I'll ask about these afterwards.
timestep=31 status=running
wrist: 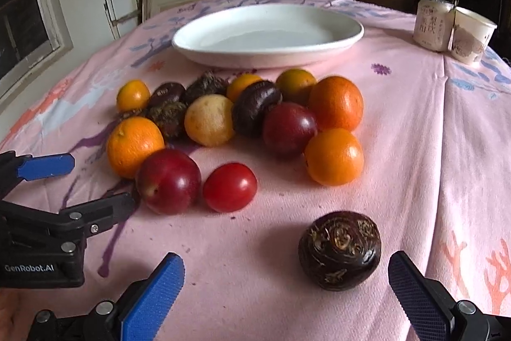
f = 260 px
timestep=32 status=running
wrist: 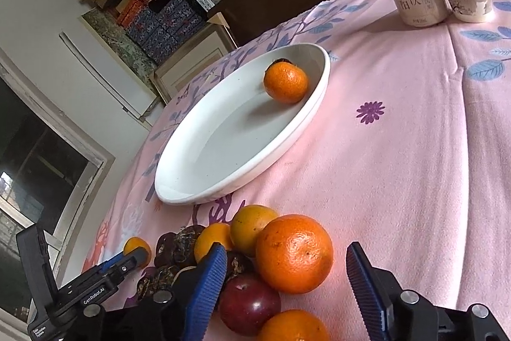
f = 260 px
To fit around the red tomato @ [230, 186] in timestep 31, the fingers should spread 0.033 meters.
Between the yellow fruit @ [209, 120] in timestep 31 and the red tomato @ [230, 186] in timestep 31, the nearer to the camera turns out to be the red tomato.
